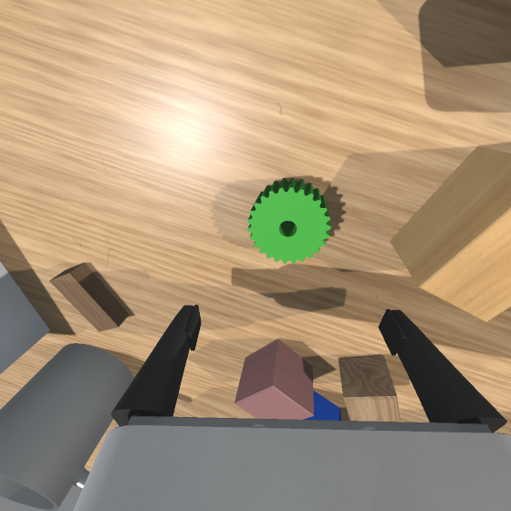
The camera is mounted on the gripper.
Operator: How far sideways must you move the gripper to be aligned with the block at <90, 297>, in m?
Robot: 0.132 to the left
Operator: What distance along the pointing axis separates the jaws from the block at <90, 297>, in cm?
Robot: 3.3
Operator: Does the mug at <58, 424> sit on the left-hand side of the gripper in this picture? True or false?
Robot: True.
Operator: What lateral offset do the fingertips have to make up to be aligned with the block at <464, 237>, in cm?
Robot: 5.4 to the right
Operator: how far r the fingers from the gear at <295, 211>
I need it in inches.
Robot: 2.2
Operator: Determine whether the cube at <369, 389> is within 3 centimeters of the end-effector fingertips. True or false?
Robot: False.
